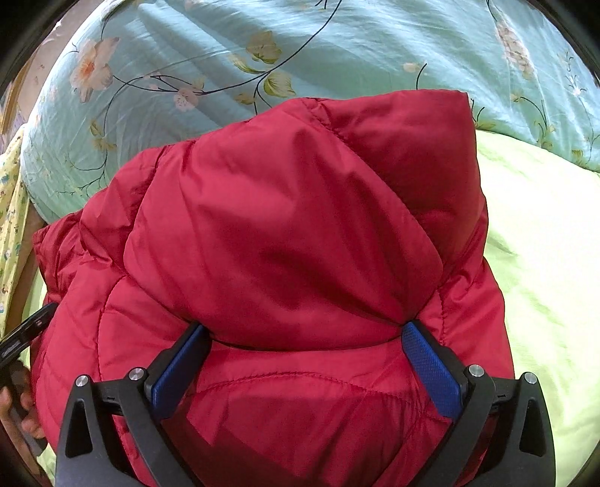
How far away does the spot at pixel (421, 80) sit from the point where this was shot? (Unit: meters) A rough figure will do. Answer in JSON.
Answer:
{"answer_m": 0.16}
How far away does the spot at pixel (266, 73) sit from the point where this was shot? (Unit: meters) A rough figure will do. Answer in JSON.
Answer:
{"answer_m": 0.17}
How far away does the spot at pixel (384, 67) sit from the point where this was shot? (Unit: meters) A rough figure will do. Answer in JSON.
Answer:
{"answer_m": 0.16}
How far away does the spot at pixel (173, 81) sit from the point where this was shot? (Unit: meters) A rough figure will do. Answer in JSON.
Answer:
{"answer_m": 0.17}
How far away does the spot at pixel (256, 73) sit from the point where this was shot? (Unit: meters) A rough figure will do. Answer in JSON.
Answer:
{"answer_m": 0.17}
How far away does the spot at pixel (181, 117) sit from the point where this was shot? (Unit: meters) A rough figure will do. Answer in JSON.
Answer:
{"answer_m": 0.21}
